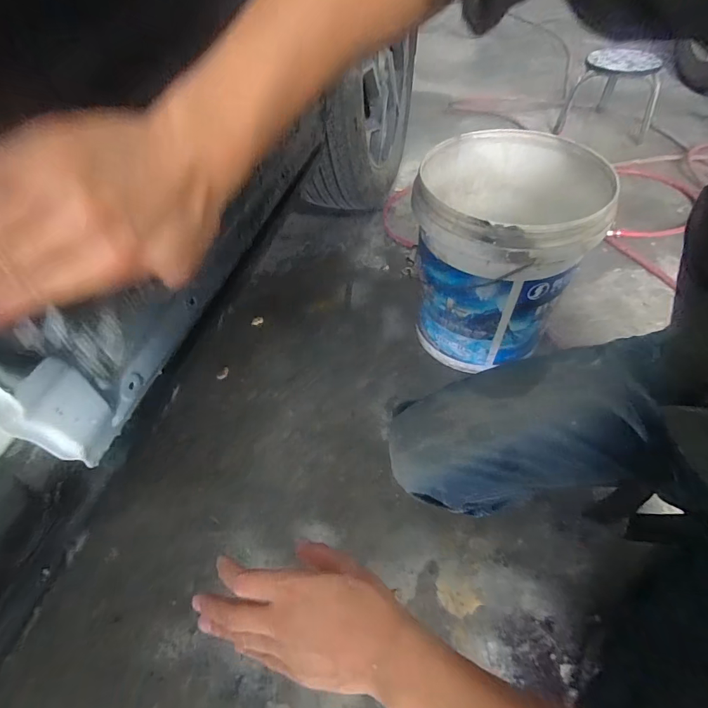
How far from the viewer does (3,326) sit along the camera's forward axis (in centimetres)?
22.4

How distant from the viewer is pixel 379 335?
92.6cm

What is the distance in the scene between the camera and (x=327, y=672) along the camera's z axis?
285 millimetres

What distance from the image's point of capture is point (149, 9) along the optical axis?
69.0cm

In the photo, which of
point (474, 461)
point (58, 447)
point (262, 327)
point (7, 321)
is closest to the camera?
point (7, 321)

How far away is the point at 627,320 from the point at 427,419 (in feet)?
2.302

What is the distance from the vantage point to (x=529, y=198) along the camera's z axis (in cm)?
81.8

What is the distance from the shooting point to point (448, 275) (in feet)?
2.263

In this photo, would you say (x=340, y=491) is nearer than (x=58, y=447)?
No

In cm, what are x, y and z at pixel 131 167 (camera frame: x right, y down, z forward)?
(-12.0, -10.1, 22.1)

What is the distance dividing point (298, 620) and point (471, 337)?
0.580 metres

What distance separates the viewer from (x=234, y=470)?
74.2 cm

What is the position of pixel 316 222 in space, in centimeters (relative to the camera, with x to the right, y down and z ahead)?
(-10.8, -38.2, 119.3)

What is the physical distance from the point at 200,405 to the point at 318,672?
2.008ft

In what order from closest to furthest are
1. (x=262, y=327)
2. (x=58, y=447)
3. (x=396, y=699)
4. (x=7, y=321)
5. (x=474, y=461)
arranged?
1. (x=7, y=321)
2. (x=396, y=699)
3. (x=58, y=447)
4. (x=474, y=461)
5. (x=262, y=327)

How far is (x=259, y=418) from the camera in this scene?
807 millimetres

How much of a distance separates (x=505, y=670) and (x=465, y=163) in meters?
0.811

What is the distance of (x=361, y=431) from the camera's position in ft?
2.565

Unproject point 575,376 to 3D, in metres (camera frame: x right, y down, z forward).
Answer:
(0.241, 0.025, 0.449)

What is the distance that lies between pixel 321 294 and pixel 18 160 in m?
0.846

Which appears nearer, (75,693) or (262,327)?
(75,693)

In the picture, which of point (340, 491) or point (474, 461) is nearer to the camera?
point (474, 461)

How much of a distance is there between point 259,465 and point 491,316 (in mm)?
492
